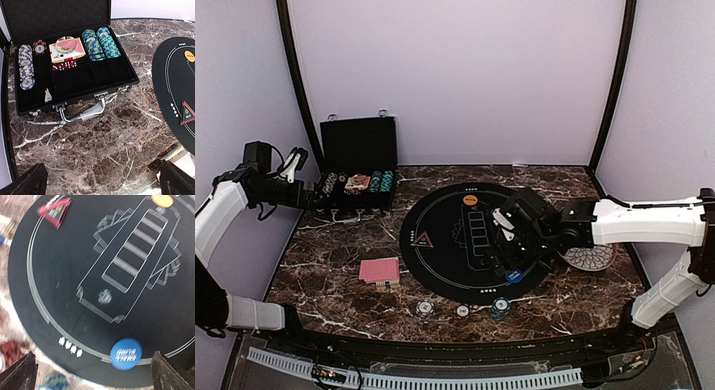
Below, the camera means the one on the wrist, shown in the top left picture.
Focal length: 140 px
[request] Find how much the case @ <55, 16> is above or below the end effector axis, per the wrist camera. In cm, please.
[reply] Looks like 15.8cm up.
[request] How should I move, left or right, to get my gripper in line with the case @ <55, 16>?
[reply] Left, as far as I can tell.
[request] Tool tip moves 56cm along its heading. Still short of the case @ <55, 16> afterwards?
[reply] no
